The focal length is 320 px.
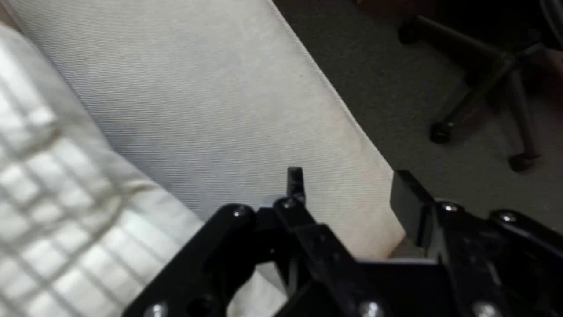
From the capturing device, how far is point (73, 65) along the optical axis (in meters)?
0.299

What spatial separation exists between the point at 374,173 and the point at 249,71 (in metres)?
0.179

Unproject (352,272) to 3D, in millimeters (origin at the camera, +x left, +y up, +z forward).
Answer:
(-17, -28, 80)

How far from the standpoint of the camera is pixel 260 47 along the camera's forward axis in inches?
14.04

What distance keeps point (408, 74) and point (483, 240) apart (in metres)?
1.201

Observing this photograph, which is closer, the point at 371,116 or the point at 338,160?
the point at 338,160

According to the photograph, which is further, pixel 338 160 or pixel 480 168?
pixel 480 168

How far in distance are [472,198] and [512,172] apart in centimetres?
19.9

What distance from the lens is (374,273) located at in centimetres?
8.9

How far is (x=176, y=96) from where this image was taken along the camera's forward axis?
1.044 feet

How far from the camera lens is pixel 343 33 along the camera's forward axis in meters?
1.183

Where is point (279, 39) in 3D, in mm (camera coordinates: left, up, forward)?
(5, 134, 360)

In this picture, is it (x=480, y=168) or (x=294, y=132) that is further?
(x=480, y=168)

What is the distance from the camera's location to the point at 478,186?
1.156m

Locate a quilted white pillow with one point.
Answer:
(65, 228)

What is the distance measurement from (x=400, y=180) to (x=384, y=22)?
1226 mm

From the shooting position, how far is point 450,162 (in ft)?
3.781

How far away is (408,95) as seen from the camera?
117.6 centimetres
